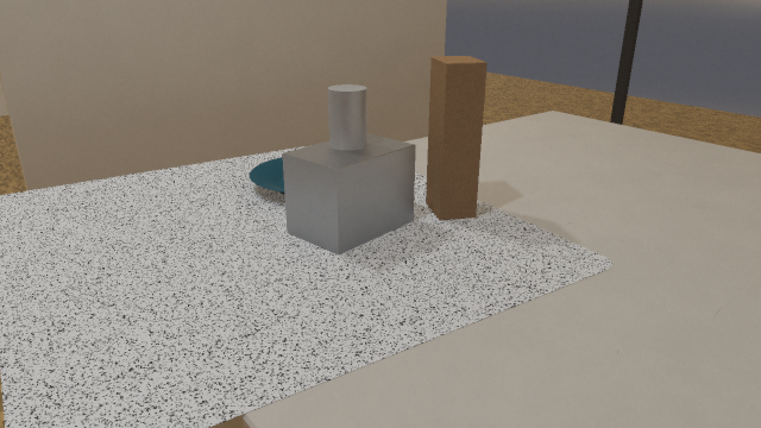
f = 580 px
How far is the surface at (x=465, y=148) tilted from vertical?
0 deg
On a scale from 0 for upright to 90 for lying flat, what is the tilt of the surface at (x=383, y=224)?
0 deg
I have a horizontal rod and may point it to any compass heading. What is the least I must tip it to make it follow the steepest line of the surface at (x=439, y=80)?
90 deg
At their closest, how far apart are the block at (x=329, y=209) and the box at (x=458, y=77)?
1.0 inches
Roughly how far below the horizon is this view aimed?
22 deg
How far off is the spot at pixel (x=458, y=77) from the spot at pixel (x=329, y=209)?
6.6 inches
